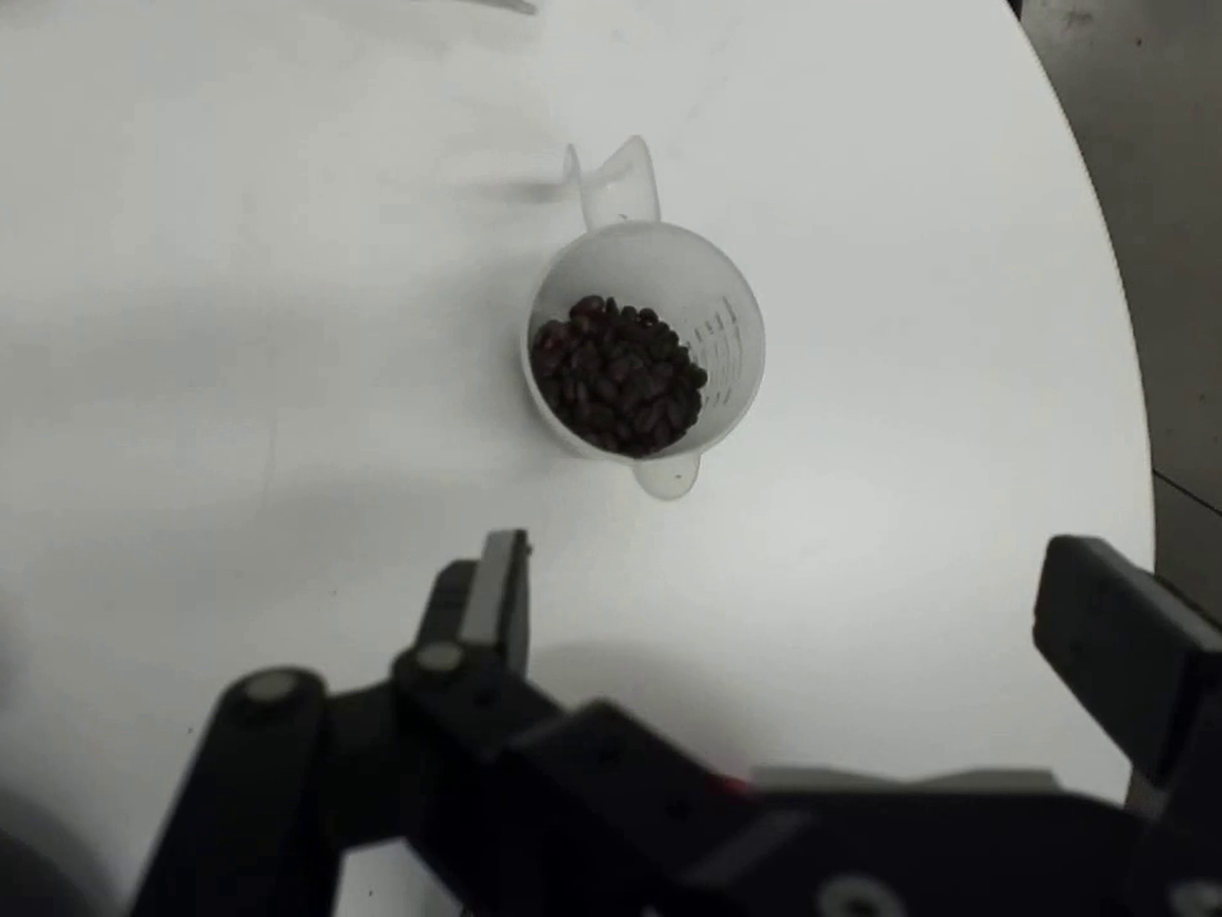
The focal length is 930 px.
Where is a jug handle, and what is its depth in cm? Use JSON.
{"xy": [618, 189], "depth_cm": 40.9}
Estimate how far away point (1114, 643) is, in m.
0.139
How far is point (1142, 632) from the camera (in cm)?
13.2
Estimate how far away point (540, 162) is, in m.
0.406
